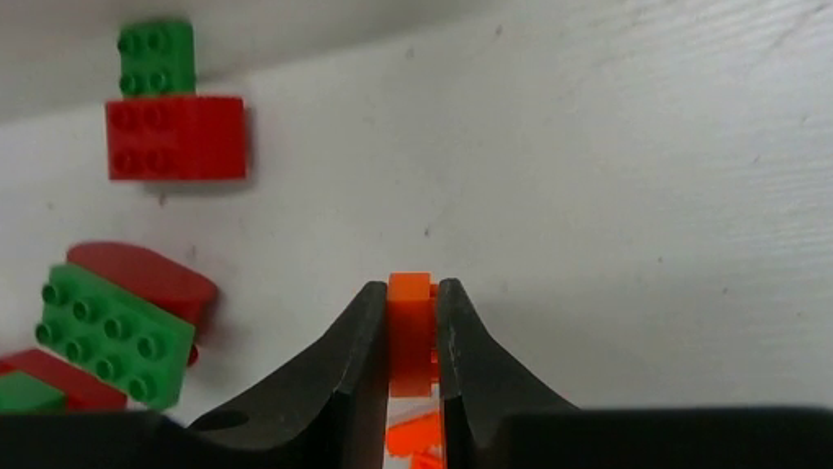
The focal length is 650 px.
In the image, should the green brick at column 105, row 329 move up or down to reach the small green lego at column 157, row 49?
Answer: Up.
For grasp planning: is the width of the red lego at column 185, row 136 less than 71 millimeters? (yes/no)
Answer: Yes.
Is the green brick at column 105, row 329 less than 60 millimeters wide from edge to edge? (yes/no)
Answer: Yes.
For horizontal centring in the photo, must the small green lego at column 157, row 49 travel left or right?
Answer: Right.
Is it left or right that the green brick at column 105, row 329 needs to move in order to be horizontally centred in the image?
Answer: Right.
